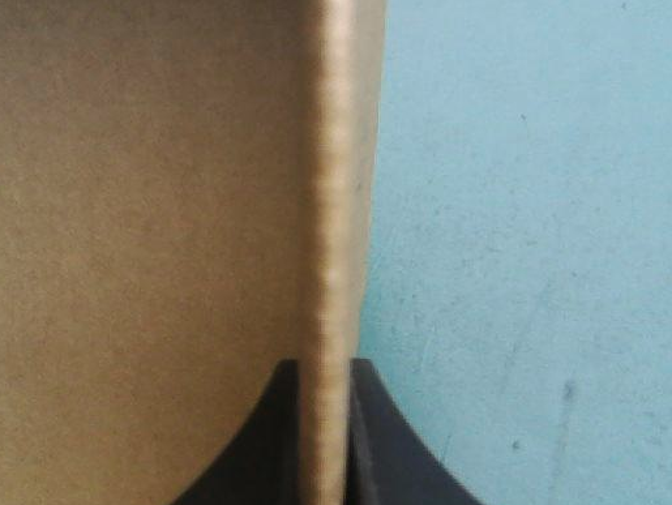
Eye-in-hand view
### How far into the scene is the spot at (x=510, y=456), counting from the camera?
About 13 in.

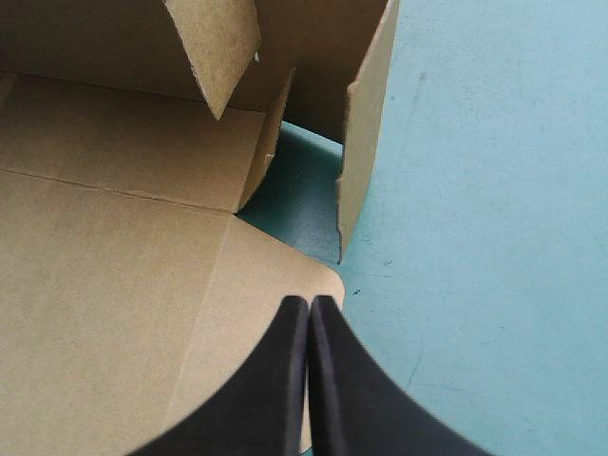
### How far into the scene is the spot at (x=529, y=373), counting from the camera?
About 12 in.

